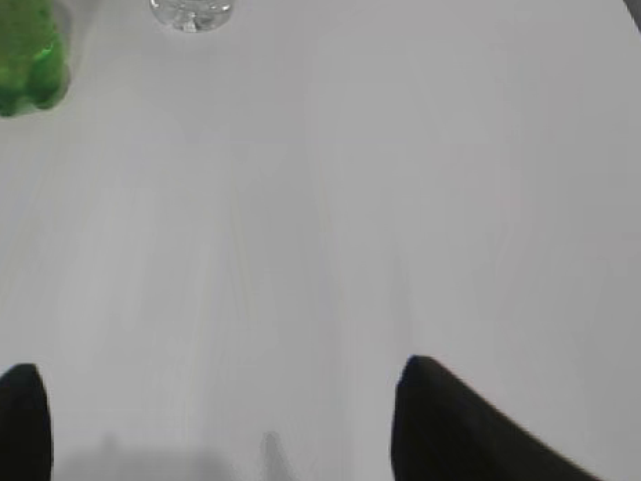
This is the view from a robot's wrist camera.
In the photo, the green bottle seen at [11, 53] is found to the left of the gripper.
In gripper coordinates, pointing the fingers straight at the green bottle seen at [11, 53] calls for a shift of 11 centimetres to the left and 3 centimetres up.
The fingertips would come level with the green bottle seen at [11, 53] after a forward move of 28 centimetres.
